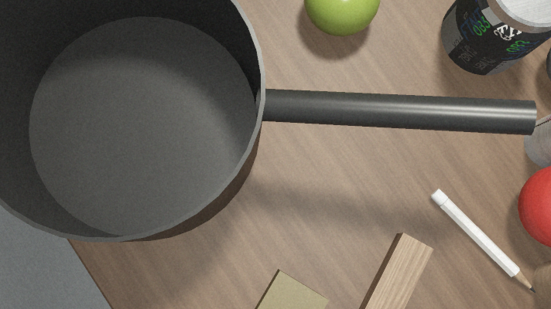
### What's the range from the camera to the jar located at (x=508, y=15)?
397 mm

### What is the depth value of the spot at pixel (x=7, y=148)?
428 mm

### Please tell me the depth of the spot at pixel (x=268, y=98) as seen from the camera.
373 mm

